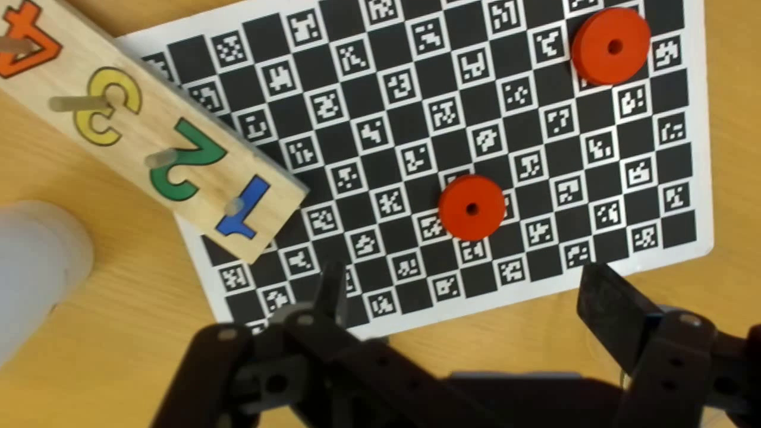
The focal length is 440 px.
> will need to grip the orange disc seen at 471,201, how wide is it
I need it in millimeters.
37
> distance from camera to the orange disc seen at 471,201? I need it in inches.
9.4
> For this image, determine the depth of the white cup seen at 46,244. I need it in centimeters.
22.3
